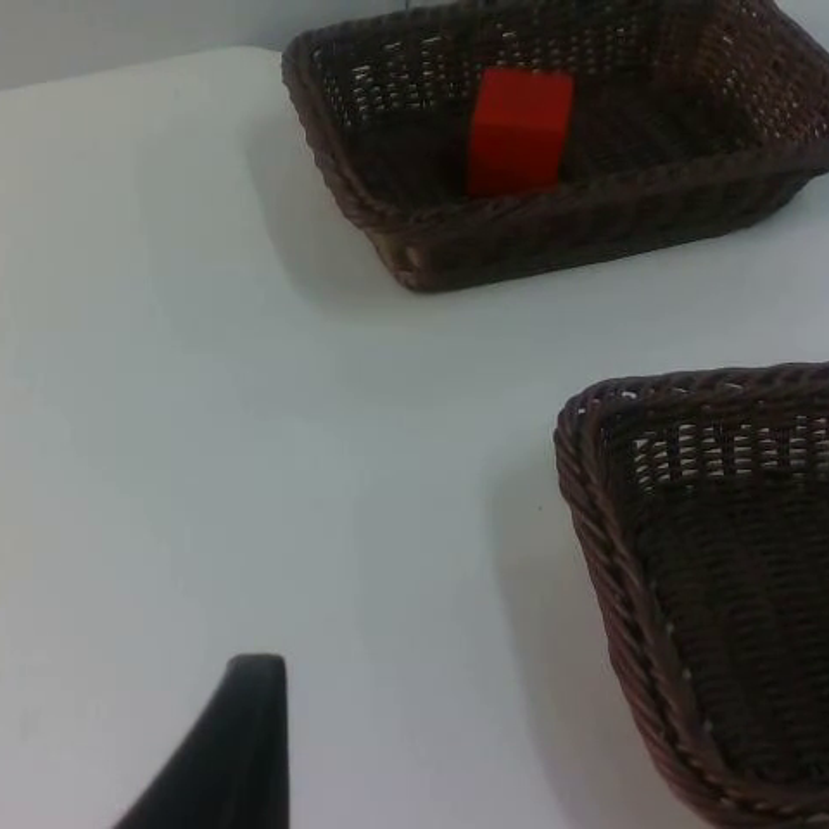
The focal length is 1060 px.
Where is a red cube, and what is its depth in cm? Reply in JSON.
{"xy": [517, 130], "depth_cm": 56.1}
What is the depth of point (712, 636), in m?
0.43
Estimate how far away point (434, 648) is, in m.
0.44
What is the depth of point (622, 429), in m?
0.45
